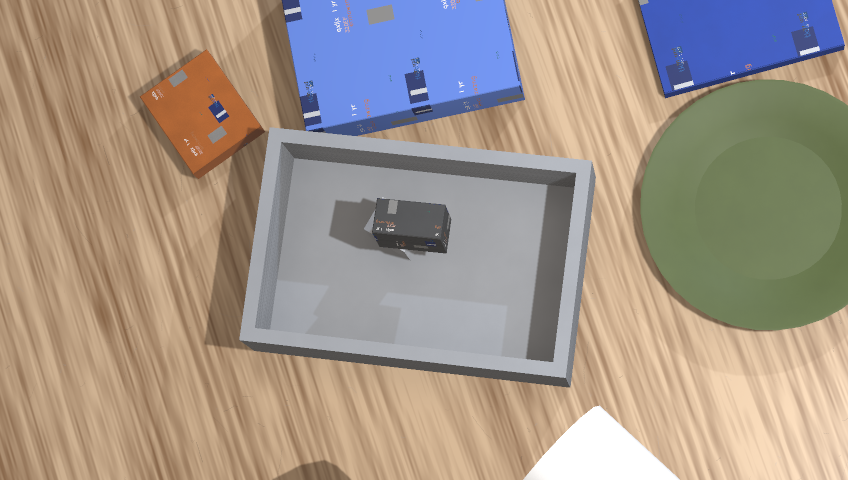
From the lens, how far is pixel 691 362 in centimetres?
227.9

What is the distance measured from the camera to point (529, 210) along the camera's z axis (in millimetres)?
2319

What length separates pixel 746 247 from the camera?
7.506 ft

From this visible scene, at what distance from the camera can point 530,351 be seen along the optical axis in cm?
229.5

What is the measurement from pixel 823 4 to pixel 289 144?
0.51 metres

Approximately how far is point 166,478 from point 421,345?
27.0 centimetres

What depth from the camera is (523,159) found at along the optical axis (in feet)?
7.40

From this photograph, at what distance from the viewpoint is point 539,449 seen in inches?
89.81

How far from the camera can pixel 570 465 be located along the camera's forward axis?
1.73 meters

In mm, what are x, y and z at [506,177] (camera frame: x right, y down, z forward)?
(77, -58, 2311)

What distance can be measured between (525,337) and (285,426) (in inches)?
9.43

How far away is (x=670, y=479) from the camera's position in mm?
1746

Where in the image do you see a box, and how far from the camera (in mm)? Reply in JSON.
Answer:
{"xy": [202, 114], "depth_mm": 2348}

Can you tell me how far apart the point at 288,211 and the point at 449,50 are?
0.22 m

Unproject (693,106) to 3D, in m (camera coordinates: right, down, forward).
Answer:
(0.250, -0.124, 2.296)
